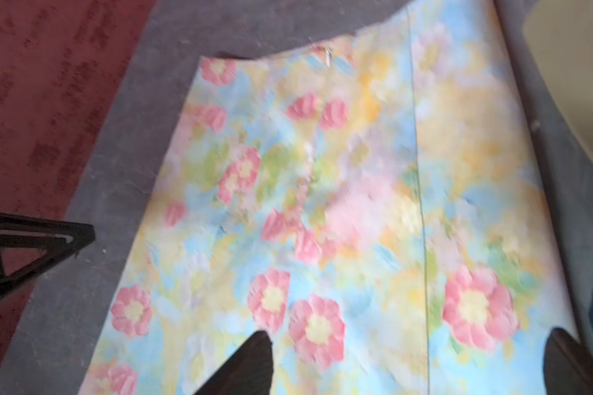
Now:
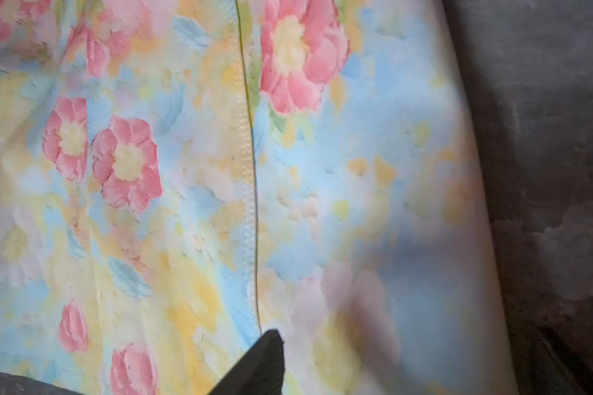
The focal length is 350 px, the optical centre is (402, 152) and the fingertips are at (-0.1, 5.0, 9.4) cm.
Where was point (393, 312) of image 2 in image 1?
out of view
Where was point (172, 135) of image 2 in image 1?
[359, 321]
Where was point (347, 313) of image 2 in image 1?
out of view
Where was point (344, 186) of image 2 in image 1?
out of view
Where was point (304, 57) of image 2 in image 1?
[486, 318]
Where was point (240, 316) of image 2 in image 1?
out of view
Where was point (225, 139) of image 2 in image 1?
[406, 339]
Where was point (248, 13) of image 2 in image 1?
[434, 262]
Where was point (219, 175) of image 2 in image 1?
[400, 365]
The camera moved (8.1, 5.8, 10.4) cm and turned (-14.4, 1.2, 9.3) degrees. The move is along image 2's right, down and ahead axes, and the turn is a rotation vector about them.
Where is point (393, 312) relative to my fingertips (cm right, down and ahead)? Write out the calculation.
In image 1: out of view, so can't triangulate
Estimated depth ≈ 9.4 cm
Right of the camera ≈ -0.2 cm
Down from the camera ≈ 4.1 cm
Offset = (right, down, depth) - fingertips = (-0.2, 4.1, 9.4) - (-0.1, 5.0, 9.4) = (-0.1, -0.9, 0.0) cm
Between the fingers? yes
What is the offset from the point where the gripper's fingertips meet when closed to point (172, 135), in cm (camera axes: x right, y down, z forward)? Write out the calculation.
In image 1: (359, 321)
Lens distortion: small
With the camera's turn undone = (359, 321) rotated by (14.4, -1.2, -9.3) degrees = (374, 228)
Parallax in x = 374 - 172 = 202 px
Pixels from centre = 374 - 402 = -28 px
Depth = (focal length * move right - pixels from centre * move ahead) / parallax = (350 * 8.1 - (-28) * 10.4) / 202 = (2835 - (-291.2)) / 202 = 3126.2 / 202 = 15.5 cm
Right of the camera = (x - centre x) * depth / focal length = (172 - 402) * 15.5 / 350 = -10.2 cm
Down from the camera = (y - centre y) * depth / focal length = (135 - 152) * 15.5 / 350 = -0.8 cm
Offset = (right, down, depth) - fingertips = (-10.2, -0.8, 15.5) - (-0.1, 5.0, 9.4) = (-10.1, -5.8, 6.1) cm
Between the fingers? no
